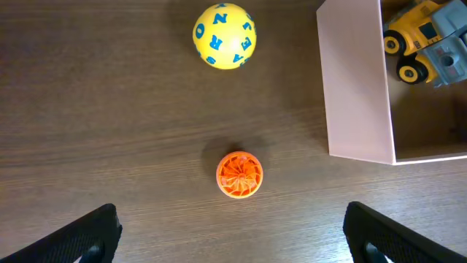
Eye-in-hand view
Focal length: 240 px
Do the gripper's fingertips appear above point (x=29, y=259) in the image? Yep.
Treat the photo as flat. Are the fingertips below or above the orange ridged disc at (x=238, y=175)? In the photo, the fingertips are below the orange ridged disc at (x=238, y=175).
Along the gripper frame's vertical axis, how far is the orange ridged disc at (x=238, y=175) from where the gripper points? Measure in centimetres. Move the gripper 8.3 cm down.
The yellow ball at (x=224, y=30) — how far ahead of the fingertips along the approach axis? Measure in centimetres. 17.2 cm more.
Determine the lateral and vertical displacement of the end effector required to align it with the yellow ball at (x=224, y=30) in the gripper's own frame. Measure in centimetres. The gripper should go 0.9 cm left and 6.0 cm up.
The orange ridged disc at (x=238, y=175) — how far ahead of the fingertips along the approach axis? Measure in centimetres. 13.9 cm more.
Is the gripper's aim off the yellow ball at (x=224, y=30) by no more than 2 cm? nope
